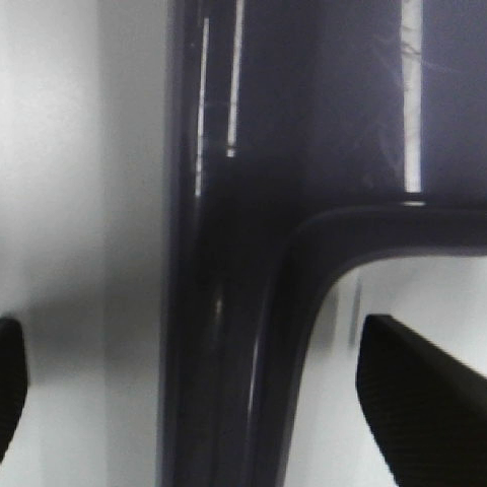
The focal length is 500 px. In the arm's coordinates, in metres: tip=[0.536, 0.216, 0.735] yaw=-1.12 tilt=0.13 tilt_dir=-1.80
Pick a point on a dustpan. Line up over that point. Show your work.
Dustpan: pixel (304, 113)
Spot straight below the gripper: (187, 331)
Error right in the image ≈ 0.027 m
Error up in the image ≈ 0.055 m
Image right, in the arm's axes = (cos(yaw), sin(yaw)) = (cos(-1.12), sin(-1.12)) = (0.436, -0.900)
Image up, in the arm's axes = (-sin(yaw), cos(yaw)) = (0.900, 0.436)
Move = error right × image right + error up × image up = 0.027 × (0.436, -0.900) + 0.055 × (0.900, 0.436) = (0.061, 0.000) m
New position = tip + move = (0.536, 0.216) + (0.061, 0.000) = (0.597, 0.216) m
Length of the move = √(0.061² + 0.000²) = 0.061 m
Already lined up (within 0.02 m)? 0.061 ≥ 0.02, so no
